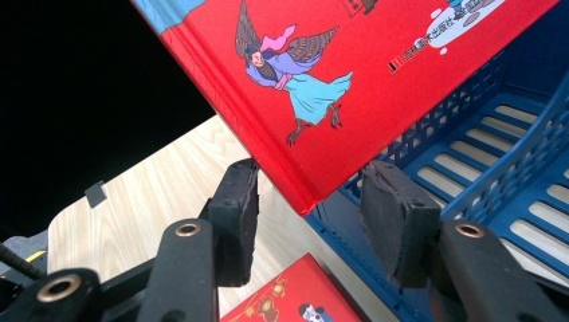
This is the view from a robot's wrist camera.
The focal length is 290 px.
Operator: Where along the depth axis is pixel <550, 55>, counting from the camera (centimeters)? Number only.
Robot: 27
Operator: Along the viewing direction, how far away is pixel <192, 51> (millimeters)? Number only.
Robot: 84
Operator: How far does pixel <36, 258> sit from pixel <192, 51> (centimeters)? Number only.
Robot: 163
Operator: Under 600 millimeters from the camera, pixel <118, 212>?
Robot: Yep
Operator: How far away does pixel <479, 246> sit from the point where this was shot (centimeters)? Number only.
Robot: 6
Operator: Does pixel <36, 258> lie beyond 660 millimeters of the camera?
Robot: Yep
